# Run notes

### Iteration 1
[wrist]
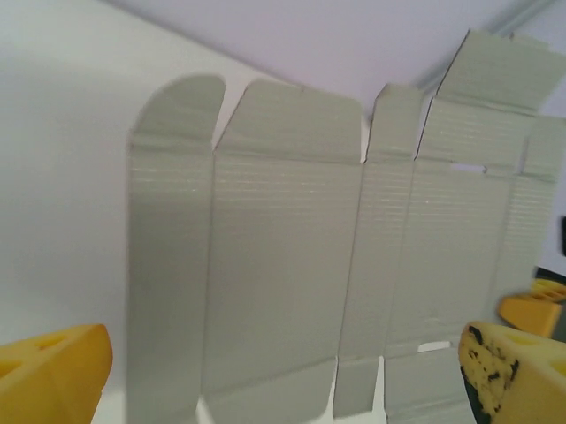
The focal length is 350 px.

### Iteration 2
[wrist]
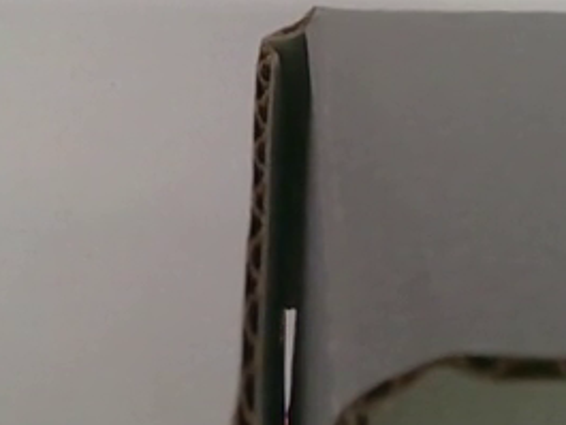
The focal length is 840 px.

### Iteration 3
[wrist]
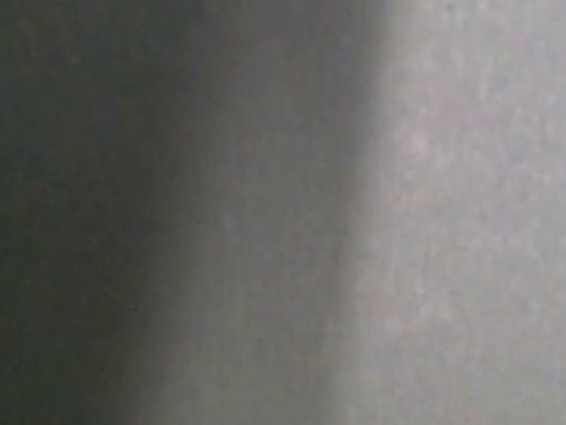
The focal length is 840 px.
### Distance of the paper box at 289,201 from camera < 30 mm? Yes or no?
no

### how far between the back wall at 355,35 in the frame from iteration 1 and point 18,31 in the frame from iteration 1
505 mm

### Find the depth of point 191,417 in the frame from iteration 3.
46 mm

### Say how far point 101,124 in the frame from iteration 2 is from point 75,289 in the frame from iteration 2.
55 mm

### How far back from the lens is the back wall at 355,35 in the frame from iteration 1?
622 mm

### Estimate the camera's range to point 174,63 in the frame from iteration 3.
43 mm

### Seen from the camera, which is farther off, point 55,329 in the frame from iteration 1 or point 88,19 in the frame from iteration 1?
point 88,19 in the frame from iteration 1

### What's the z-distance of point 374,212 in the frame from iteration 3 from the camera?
44 mm

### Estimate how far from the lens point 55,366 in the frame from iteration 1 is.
73 mm

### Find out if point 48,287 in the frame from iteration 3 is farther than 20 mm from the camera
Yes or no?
yes

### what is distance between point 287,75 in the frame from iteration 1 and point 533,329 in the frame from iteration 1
573 mm

